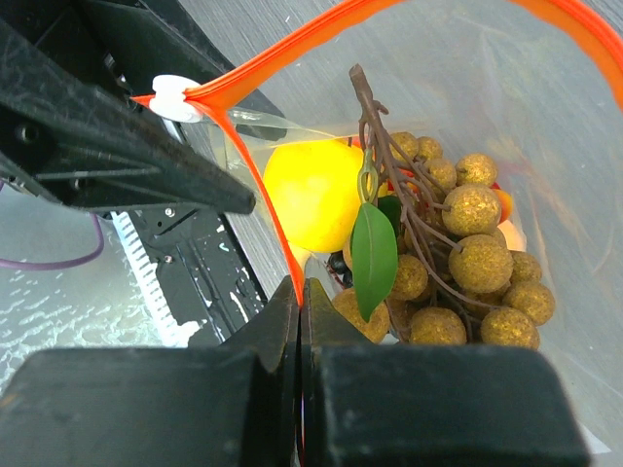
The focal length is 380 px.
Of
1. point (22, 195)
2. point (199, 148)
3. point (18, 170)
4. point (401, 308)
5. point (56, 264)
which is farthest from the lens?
point (22, 195)

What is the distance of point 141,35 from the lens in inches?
5.57

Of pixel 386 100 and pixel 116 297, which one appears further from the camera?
pixel 116 297

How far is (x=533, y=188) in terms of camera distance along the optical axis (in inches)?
12.76

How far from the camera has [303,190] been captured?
0.206 m

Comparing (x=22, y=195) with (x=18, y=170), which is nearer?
(x=18, y=170)

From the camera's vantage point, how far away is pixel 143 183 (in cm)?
15.0

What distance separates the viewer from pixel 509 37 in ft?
1.122

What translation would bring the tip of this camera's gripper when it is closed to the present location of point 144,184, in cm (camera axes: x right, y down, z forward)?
(-6.2, -3.9, 0.1)

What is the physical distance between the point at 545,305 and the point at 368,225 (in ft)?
0.336

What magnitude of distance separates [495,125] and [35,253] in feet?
1.853

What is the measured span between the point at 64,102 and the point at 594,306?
0.369 metres

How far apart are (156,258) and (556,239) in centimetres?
39.8

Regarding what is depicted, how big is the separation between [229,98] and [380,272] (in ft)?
0.281

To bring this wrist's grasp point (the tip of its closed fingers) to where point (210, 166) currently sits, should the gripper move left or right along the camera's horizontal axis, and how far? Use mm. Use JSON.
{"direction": "left", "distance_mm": 32}

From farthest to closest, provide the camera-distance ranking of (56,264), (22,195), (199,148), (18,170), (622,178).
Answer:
1. (22,195)
2. (56,264)
3. (199,148)
4. (622,178)
5. (18,170)

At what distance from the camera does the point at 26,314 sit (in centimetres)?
49.2

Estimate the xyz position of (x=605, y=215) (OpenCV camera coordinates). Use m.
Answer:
(0.242, -0.018, 0.305)

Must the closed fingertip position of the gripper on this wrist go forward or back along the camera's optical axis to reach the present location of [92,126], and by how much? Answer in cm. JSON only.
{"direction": "back", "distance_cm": 3.3}

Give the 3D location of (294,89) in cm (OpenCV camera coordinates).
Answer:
(-1.3, -15.7, 40.5)

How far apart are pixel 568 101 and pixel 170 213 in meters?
0.398

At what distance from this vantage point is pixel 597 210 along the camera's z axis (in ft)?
1.010

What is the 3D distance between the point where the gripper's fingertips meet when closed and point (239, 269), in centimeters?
26.5

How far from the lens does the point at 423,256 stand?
7.27 inches

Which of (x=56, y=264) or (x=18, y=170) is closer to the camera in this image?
(x=18, y=170)

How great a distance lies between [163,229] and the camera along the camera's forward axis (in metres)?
0.432

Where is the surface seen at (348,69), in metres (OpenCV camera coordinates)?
(0.042, -0.172, 0.388)
